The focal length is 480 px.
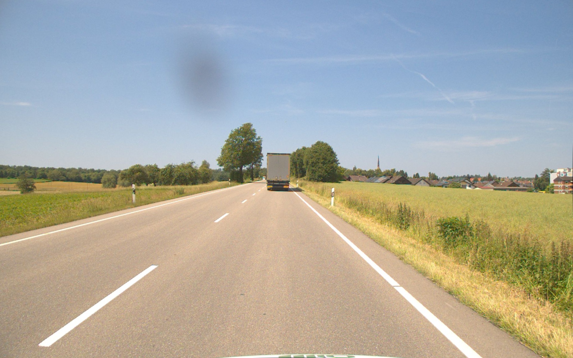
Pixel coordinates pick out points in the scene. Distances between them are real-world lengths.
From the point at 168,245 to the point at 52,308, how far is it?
507 centimetres

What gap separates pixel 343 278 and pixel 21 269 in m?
5.17

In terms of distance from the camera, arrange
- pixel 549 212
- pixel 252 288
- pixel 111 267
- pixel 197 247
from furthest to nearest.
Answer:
pixel 549 212 > pixel 197 247 > pixel 111 267 > pixel 252 288

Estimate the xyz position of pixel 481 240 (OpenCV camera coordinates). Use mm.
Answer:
(4377, 1405, 11074)

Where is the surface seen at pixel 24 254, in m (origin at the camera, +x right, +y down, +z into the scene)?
(-5.19, 1.46, 9.37)

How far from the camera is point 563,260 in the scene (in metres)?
7.88

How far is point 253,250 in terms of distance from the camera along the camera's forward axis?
33.0 ft

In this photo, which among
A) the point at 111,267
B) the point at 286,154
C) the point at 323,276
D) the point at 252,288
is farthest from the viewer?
the point at 286,154

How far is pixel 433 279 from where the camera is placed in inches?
293

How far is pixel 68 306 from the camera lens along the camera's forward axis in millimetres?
5697

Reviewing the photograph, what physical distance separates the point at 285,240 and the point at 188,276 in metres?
4.41

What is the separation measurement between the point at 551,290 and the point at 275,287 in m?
4.58

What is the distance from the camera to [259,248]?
10443 mm

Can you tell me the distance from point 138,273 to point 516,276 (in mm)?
6474

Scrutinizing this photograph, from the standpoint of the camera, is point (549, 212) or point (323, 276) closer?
point (323, 276)

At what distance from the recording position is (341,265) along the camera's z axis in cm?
846

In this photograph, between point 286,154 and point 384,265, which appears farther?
point 286,154

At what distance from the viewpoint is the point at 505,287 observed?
8.05 meters

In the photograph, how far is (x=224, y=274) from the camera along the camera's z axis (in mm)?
7605

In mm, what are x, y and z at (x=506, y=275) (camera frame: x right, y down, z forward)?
(3932, 1736, 8816)

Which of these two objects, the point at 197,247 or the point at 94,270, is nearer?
the point at 94,270

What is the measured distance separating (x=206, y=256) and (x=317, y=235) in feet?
13.9

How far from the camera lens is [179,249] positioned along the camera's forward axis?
10194 millimetres
